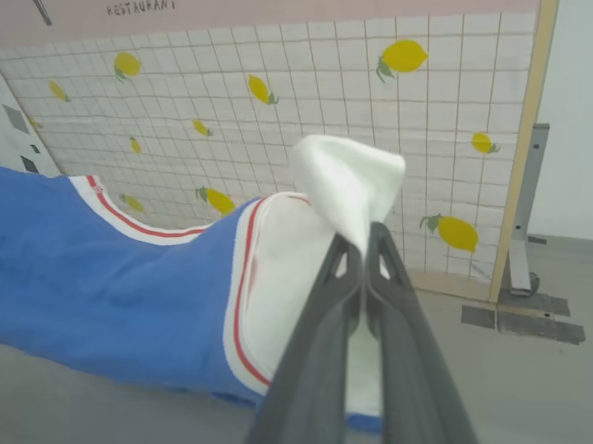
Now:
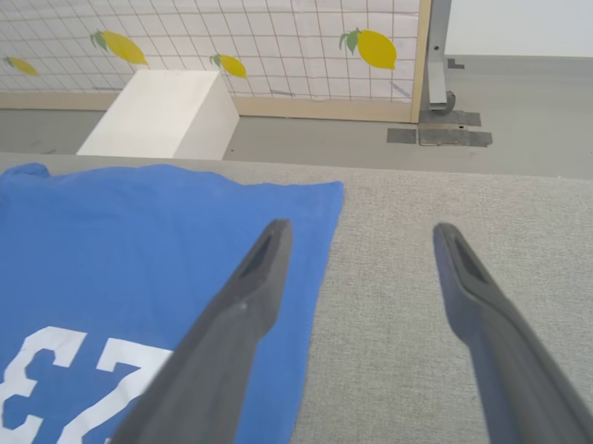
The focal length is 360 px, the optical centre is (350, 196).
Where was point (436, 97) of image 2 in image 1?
[518, 281]
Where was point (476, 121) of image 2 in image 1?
[564, 309]
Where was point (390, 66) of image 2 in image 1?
[470, 248]
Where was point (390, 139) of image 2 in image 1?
[465, 319]
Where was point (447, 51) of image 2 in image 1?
[530, 231]
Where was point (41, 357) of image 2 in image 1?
out of view
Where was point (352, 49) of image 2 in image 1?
[432, 229]
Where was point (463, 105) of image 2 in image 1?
[548, 288]
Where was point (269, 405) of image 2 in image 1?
out of view
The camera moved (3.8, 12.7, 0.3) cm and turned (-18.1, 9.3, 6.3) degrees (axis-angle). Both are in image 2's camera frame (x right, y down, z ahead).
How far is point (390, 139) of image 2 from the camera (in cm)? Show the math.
Same point in image 1: (465, 319)
Lens distortion: small
Without the rotation = (465, 319) rotated by (18.1, -9.3, -6.3) degrees = (405, 190)
Parallax in y = 190 − 139 = 51 px
Pixels from centre = 190 − 196 = -6 px
Depth = (focal length × move down − pixels from centre × move ahead) / parallax = (360 × 12.7 − (-6) × 0.3) / 51 = (4572 − (-1.8)) / 51 = 4573.8 / 51 = 89.7 cm
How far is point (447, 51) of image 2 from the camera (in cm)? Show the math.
Same point in image 1: (530, 231)
Lens distortion: small
Without the rotation = (530, 231) rotated by (18.1, -9.3, -6.3) degrees = (462, 101)
Parallax in y = 101 − 51 = 50 px
Pixels from centre = 101 − 196 = -95 px
Depth = (focal length × move down − pixels from centre × move ahead) / parallax = (360 × 12.7 − (-95) × 0.3) / 50 = (4572 − (-28.5)) / 50 = 4600.5 / 50 = 92.0 cm
